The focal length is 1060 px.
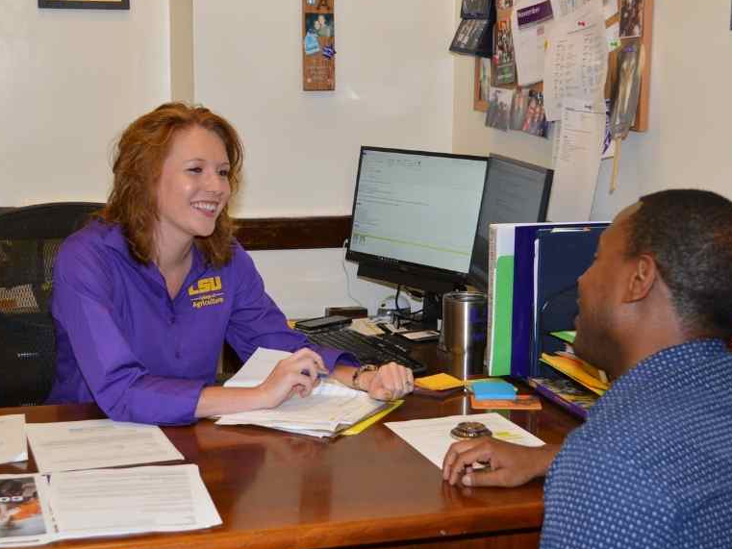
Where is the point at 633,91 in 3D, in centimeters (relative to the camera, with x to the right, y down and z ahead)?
(60, -41, 236)

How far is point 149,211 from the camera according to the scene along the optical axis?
2224 millimetres

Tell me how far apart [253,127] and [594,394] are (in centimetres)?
177

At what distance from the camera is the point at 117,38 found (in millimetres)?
3736

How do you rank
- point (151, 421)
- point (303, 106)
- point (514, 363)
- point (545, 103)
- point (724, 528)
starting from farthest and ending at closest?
point (303, 106) > point (545, 103) > point (514, 363) > point (151, 421) > point (724, 528)

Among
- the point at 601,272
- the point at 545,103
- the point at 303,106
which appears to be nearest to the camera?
the point at 601,272

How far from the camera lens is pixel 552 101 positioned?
2.74 m

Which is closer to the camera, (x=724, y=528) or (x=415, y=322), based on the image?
(x=724, y=528)

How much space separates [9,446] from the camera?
70.9 inches

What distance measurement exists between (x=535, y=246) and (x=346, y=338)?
0.68 metres

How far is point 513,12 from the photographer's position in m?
2.97

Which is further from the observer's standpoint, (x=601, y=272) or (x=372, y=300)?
(x=372, y=300)

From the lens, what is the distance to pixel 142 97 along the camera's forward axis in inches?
149

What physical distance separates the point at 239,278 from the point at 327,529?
973 mm

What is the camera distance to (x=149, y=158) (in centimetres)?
224

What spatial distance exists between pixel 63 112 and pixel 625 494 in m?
3.03

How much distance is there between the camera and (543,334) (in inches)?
88.3

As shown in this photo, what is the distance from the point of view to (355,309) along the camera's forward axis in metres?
3.29

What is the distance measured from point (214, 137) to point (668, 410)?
1392mm

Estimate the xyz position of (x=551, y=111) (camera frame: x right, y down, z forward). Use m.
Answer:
(0.48, -0.42, 2.75)

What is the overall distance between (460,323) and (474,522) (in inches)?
32.4

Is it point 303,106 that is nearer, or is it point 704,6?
point 704,6

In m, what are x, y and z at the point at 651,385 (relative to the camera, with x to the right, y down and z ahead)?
(0.32, 0.13, 1.20)
